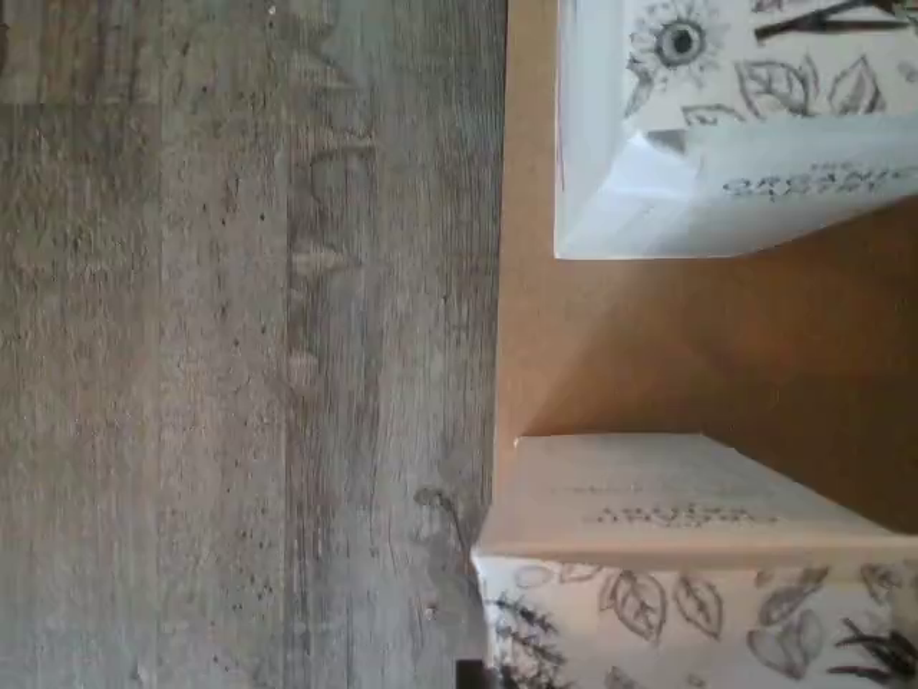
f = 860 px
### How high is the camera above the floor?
It's 14.9 inches up.

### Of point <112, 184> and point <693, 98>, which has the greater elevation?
Point <693, 98> is higher.

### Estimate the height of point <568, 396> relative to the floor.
It's 2.8 inches up.

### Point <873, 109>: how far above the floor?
Its height is 10.3 inches.

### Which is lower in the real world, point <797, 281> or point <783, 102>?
Point <797, 281> is lower.

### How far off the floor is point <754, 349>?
Its height is 3.0 inches.

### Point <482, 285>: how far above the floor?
Its height is 0.0 inches.

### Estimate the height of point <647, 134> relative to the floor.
It's 10.0 inches up.

